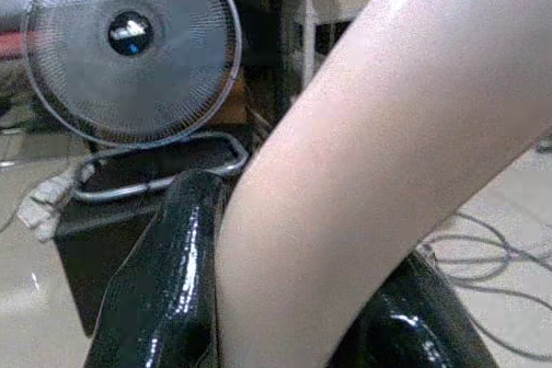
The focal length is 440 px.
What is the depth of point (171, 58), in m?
0.890
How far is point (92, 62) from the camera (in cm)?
88.2
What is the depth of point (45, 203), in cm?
133.0
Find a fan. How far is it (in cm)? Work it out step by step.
Pixel: (133, 32)
Edge pixels: (26, 61), (240, 50)
Apparent size = sqrt((240 - 26)**2 + (61 - 50)**2) = 214 px
Physical size ~ 43.2 cm
Distance from the camera = focal length * physical size / apparent size = 440 * 43.2 / 214 = 88.8 cm
